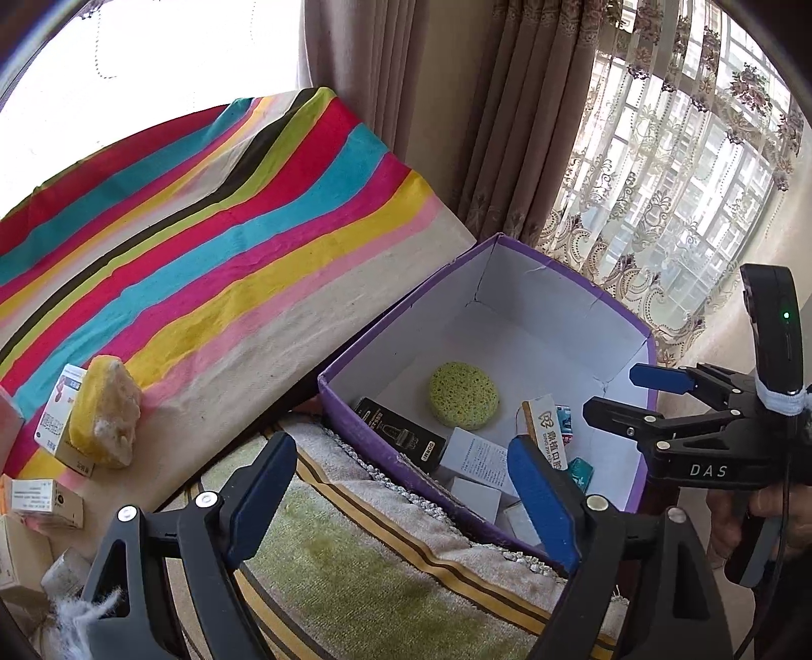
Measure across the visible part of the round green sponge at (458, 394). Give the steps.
Real size ≈ 7.6 cm
Edges: (429, 389), (498, 402)
Size in pixels = sqrt((498 - 429)^2 + (402 - 389)^2) = 70 px
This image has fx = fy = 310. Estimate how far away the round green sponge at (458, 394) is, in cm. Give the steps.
Depth = focal length * real size / size in pixels = 310 * 7.6 / 70 = 33.7 cm
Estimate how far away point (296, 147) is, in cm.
37.2
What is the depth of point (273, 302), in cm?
24.6
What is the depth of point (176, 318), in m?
0.22
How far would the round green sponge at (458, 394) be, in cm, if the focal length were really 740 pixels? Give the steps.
Depth = focal length * real size / size in pixels = 740 * 7.6 / 70 = 80.3 cm
